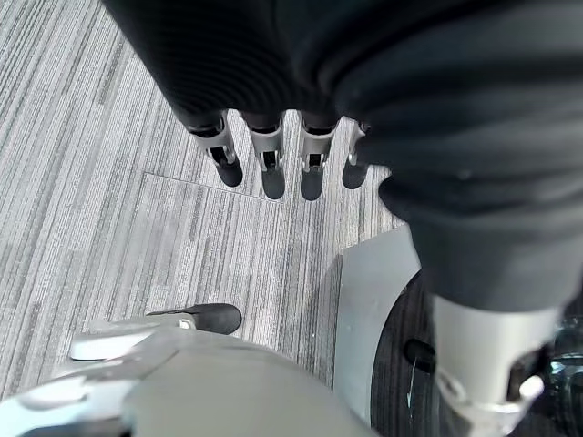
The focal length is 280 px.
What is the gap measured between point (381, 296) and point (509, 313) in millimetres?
457

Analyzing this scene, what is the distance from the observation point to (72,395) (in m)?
0.120

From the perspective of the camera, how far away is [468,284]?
0.061 m

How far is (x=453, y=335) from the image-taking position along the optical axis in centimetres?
7.0

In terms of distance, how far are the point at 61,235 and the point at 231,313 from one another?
328mm

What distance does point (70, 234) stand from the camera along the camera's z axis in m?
0.506

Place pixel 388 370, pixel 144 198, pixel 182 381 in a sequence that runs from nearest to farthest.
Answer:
pixel 182 381
pixel 388 370
pixel 144 198

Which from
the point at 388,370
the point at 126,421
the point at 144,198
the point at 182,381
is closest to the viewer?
the point at 126,421

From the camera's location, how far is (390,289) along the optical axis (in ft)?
1.562

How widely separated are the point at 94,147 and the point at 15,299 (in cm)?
29.6

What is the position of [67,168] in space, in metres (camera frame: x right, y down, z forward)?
(-0.423, -0.121, 0.526)

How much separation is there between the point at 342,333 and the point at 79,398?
0.514 meters

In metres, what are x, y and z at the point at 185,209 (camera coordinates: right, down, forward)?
(-0.223, -0.049, 0.564)

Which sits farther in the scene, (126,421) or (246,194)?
(246,194)

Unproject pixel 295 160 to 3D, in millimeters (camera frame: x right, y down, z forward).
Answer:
(-5, -169, 646)

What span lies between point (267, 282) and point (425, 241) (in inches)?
21.02

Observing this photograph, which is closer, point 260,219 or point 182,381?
point 182,381

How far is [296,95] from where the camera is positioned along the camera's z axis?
0.254 feet

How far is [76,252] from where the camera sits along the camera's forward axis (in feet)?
1.651

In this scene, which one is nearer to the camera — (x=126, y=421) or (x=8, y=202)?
(x=126, y=421)

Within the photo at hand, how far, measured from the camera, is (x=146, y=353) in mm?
169

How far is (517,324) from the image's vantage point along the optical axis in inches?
2.41

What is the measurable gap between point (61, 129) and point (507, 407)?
72.2cm
